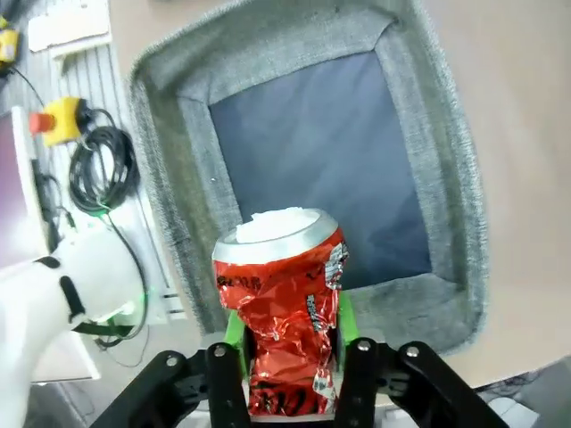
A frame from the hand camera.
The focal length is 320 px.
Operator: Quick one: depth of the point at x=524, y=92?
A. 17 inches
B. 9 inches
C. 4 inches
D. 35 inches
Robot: B
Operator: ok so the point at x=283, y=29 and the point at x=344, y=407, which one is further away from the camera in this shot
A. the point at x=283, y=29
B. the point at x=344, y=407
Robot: A
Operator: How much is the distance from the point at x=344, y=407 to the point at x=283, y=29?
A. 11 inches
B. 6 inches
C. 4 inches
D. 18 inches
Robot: A
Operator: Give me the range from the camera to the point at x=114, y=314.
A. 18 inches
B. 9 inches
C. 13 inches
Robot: A
